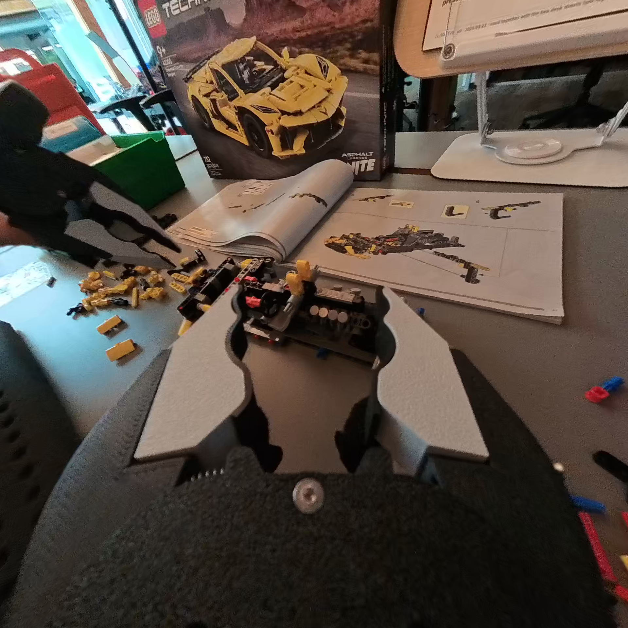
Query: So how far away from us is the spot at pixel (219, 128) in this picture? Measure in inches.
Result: 19 inches
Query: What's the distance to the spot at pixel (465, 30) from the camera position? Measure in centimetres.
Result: 27 centimetres
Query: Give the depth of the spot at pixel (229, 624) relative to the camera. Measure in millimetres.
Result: 36 millimetres
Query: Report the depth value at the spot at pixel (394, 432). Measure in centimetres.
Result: 7 centimetres
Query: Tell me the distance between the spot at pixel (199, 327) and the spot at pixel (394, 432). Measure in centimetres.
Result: 8 centimetres
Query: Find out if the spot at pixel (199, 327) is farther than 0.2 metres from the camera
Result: no
